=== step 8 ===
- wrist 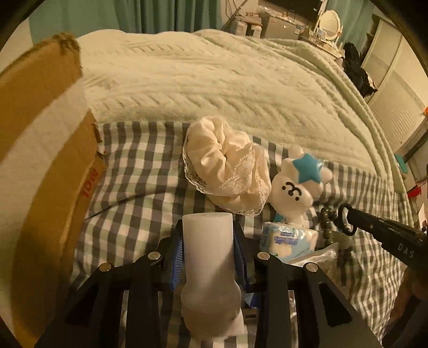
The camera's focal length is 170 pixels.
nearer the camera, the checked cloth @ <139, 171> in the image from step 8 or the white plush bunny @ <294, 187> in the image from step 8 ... white plush bunny
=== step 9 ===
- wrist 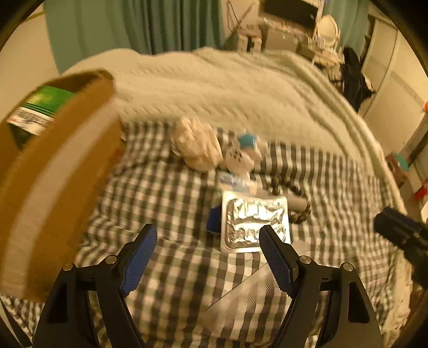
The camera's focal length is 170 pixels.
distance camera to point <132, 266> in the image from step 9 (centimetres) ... 6.8
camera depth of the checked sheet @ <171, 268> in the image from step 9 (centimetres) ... 15.0
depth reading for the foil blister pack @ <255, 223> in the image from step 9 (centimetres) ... 17.3
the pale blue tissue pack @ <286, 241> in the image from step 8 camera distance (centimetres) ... 11.0
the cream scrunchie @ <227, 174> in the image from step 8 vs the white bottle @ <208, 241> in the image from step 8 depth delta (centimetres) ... 2.5
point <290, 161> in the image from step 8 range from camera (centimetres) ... 13.3
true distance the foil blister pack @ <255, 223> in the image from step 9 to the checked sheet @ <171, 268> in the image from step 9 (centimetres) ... 10.2
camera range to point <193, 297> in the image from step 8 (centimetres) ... 8.5
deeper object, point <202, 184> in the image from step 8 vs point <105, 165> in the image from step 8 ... point <105, 165> in the image from step 8
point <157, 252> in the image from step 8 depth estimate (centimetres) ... 8.4
